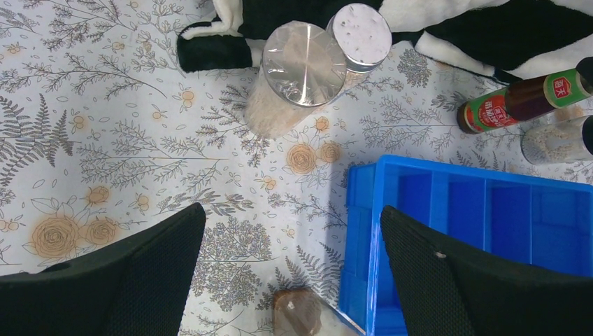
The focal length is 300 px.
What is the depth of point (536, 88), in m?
0.353
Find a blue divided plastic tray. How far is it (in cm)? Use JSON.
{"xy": [517, 215], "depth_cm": 42.4}
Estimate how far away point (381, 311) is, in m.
0.377
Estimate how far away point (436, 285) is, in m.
0.091
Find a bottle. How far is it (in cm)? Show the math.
Location: (534, 96)
Opposite edges: (521, 80), (534, 118)
Size in the image = sqrt((534 - 521)^2 + (118 - 80)^2) = 40 px
Actual size: about 5.0 cm
Distance from the camera = focal length * actual size / size in the image = 300 * 5.0 / 40 = 37.5 cm
